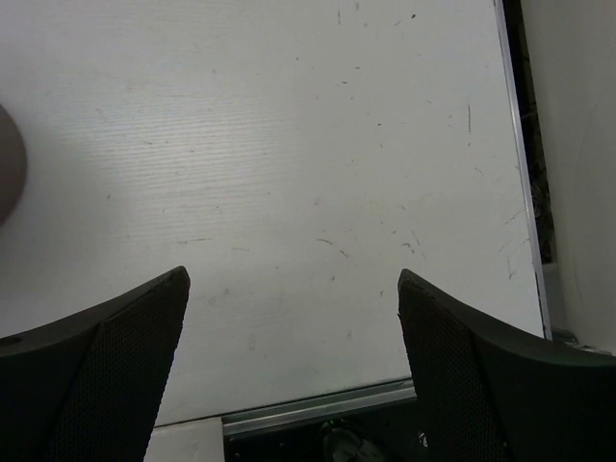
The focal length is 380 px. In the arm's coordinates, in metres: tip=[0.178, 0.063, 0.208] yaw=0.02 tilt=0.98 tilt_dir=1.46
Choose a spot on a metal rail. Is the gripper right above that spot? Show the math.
Metal rail: at (318, 409)
Spot straight below the gripper: (258, 271)
Gap right in the image ≈ 0.057 m
Gap up in the image ≈ -0.128 m
Image right, in the arm's axes = (cos(yaw), sin(yaw)) = (cos(0.02), sin(0.02)) = (1.000, 0.020)
Image up, in the arm's axes = (-sin(yaw), cos(yaw)) = (-0.020, 1.000)
Move = gap right × image right + gap up × image up = 0.057 × (1.000, 0.020) + (-0.128) × (-0.020, 1.000) = (0.060, -0.127) m
Goal = tip + move = (0.178, 0.063) + (0.060, -0.127) = (0.238, -0.064) m
Distance to move = √(0.060² + (-0.127)²) = 0.140 m
Lined up (within 0.02 m)? 0.140 ≥ 0.02, so no
